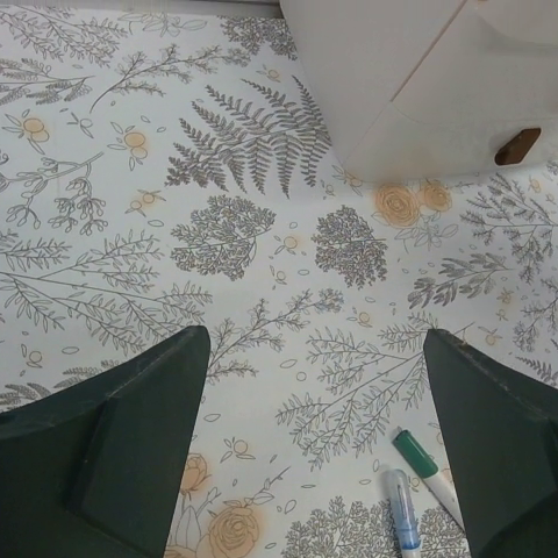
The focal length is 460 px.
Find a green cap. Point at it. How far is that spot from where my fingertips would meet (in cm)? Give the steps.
Where the fingertips would meet: pixel (315, 338), depth ≈ 14.9 cm
Green cap: pixel (417, 458), depth ≈ 28.9 cm
Ahead = object depth − fingertip depth = 28.9 − 14.9 = 14.0 cm
Right of the fingertips ≈ 6.4 cm
Down from the fingertips ≈ 9.3 cm
Distance = √(ahead² + right² + down²) = √(14.0² + 6.4² + 9.3²) = 18.0 cm
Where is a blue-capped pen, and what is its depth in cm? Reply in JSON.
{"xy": [394, 479], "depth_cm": 27.7}
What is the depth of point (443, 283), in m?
0.350
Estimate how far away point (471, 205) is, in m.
0.388
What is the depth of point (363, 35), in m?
0.291
